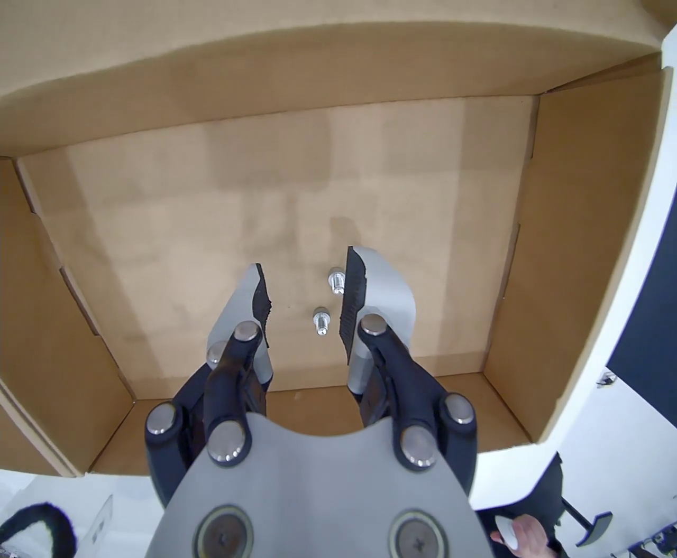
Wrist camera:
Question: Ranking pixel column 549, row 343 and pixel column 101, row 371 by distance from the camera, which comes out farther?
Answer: Pixel column 101, row 371.

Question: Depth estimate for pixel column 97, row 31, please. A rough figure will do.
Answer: I'd say 3 inches.

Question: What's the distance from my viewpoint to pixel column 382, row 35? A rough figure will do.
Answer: About 3 inches.

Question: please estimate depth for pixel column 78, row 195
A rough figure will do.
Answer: About 6 inches from the camera.

